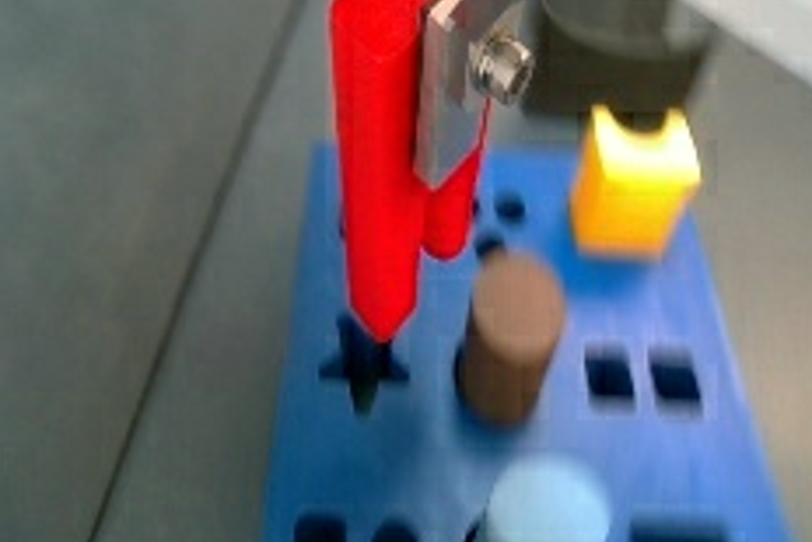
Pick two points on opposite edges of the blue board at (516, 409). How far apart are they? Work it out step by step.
Real span ≈ 22.3 cm
Edges: (281, 409), (743, 409)
Span in the image = 743 - 281 = 462 px
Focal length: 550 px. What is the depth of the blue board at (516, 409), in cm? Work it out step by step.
Depth = focal length * real span / span in the image = 550 * 22.3 / 462 = 26.5 cm
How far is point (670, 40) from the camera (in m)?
0.48
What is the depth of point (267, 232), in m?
0.38
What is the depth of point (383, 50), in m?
0.12
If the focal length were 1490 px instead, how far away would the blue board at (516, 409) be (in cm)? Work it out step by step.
Depth = focal length * real span / span in the image = 1490 * 22.3 / 462 = 71.9 cm
